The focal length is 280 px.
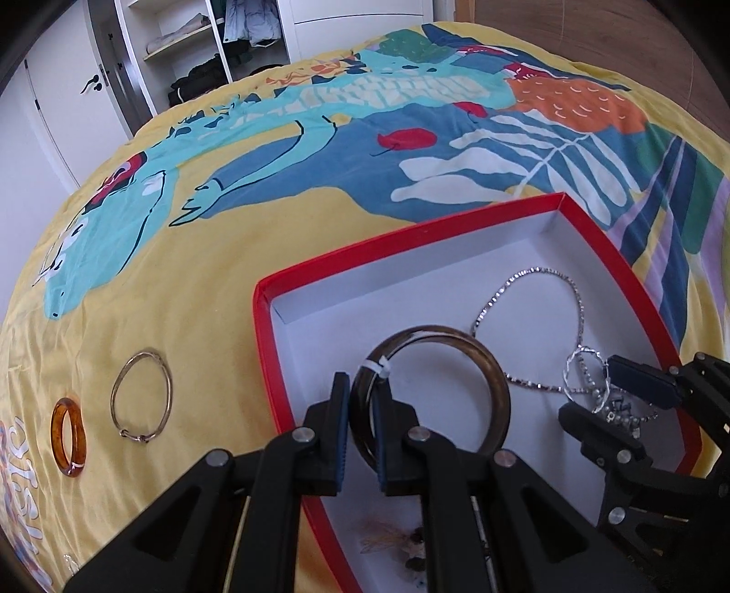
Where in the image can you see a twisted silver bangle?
[582,358]

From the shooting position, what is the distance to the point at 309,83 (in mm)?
448

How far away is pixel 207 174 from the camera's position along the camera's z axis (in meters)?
0.270

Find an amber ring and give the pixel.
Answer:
[69,431]

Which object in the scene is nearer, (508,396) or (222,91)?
(508,396)

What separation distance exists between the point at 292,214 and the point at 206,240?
0.078 metres

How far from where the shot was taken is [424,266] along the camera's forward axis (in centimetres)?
15.4

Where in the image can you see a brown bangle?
[497,379]

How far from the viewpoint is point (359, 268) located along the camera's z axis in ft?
0.458

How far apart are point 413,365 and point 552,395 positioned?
0.261ft

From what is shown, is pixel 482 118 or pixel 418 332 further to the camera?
pixel 482 118

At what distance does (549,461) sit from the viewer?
0.101m

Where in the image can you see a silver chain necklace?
(534,270)

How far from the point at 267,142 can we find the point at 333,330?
0.270 m

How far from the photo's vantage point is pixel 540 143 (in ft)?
0.773

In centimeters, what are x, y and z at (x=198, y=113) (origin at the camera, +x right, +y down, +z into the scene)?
(-36.9, -44.1, 44.1)

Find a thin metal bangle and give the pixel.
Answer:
(144, 402)

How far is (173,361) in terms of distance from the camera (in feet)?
0.507

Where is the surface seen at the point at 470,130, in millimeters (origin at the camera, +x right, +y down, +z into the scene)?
(120, -195, 248)

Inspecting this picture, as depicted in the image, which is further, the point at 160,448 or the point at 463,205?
the point at 463,205

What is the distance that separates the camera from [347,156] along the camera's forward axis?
240 mm

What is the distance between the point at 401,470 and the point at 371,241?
0.322 ft
